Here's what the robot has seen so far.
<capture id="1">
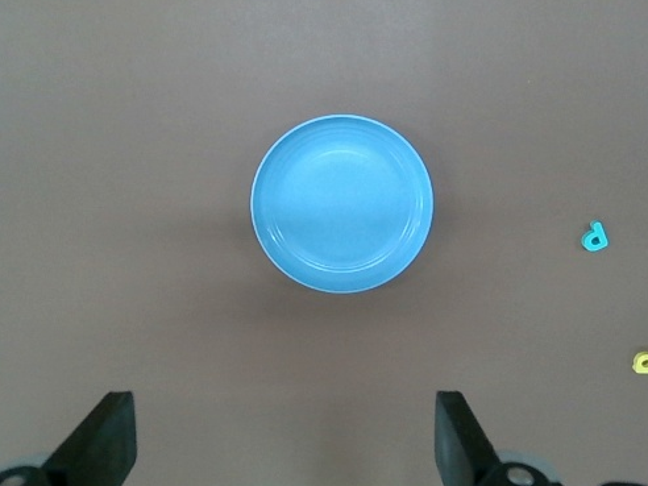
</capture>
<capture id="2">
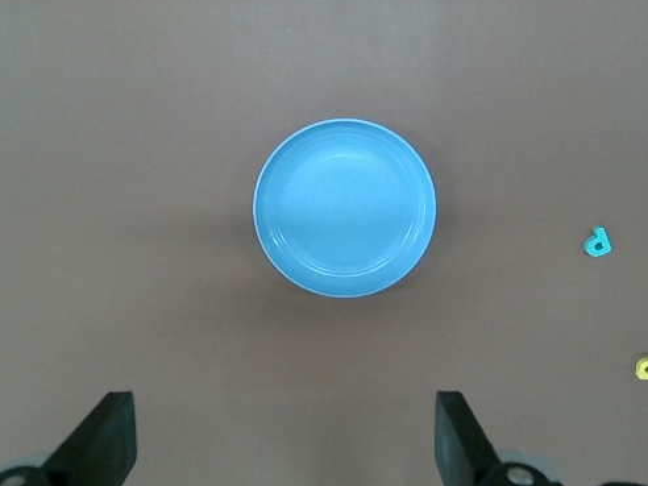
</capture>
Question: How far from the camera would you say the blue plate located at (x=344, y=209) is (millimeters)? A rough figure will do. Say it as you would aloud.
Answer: Five hundred sixty-six millimetres.

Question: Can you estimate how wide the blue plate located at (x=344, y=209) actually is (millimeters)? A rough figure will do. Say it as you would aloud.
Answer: One hundred ninety-six millimetres.

